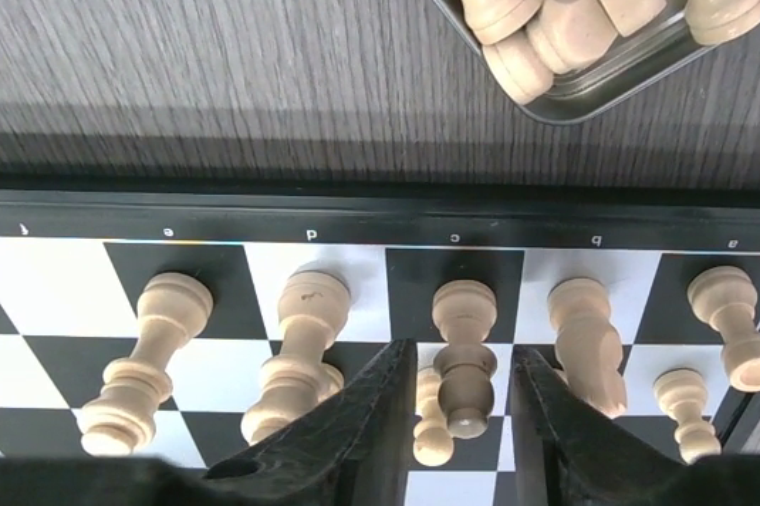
From the camera's view, can you rule out the pale pawn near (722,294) being to the left of the dozen pale beige wooden chessmen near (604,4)?

yes

Hauling the dozen pale beige wooden chessmen over to the pale pawn, which side of the dozen pale beige wooden chessmen is the leading side, right or left?

right

Which half of the photo would a careless crop have to discard to lose the part of the board near (10,266), right or left?

left

